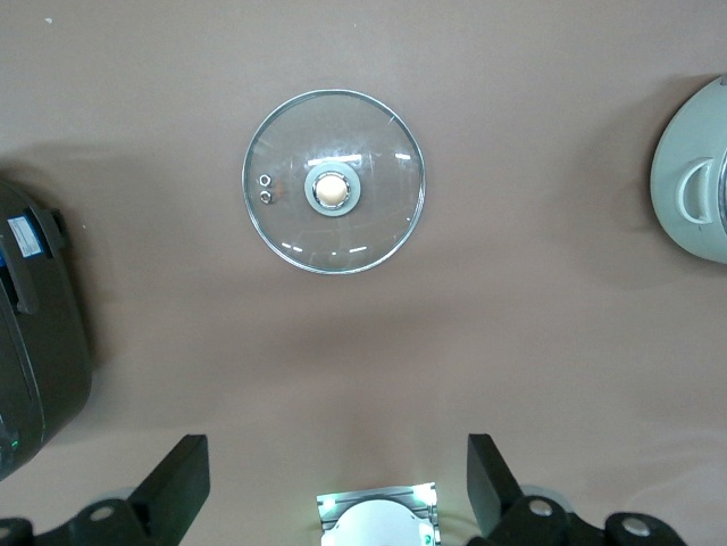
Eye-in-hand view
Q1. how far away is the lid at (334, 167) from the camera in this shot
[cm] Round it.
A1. 57 cm

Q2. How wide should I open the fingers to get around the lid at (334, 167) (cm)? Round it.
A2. 24 cm

